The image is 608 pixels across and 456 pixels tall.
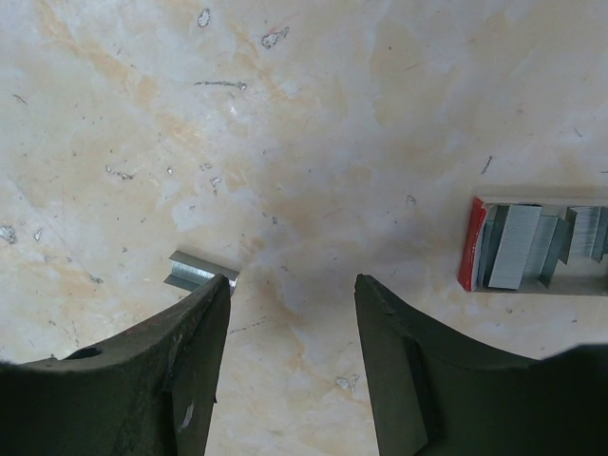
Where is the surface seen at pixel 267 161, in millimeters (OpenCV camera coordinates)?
(-14, -27, 146)

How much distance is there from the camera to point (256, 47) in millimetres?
131

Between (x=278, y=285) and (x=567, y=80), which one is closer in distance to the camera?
(x=567, y=80)

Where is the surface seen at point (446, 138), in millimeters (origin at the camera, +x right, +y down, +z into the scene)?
(53, -35, 138)

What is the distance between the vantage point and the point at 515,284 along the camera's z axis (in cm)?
14.7

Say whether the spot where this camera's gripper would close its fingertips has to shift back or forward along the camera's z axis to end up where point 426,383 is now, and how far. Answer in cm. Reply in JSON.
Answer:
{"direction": "back", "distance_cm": 7.9}

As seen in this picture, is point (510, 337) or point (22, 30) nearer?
point (22, 30)

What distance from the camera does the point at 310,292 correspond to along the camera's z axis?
0.542 feet

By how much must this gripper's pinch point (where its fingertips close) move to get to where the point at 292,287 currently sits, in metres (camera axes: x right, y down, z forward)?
(-0.001, 0.005, 0.016)

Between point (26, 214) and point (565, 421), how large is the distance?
195mm

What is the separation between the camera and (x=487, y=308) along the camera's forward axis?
16.2 cm

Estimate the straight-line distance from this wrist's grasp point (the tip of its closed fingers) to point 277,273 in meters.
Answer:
0.02

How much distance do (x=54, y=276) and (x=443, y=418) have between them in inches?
7.02

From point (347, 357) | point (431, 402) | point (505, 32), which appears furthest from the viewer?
point (347, 357)

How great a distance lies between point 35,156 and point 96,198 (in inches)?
1.13

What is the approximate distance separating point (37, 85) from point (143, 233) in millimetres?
69

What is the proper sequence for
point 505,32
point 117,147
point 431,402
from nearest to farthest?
point 431,402, point 505,32, point 117,147

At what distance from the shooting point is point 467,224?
149mm

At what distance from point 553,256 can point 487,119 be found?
0.06m

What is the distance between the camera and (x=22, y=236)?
16.6cm

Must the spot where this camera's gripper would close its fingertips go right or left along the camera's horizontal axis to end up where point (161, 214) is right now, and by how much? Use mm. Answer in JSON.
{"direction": "left", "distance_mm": 57}

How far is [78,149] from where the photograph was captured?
0.490 ft

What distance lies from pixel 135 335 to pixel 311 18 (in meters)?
0.11

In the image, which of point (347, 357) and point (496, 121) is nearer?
point (496, 121)

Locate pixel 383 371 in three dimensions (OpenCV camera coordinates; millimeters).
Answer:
(22, 39, 103)

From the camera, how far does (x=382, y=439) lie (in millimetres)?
104

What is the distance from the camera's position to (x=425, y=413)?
2.77 inches
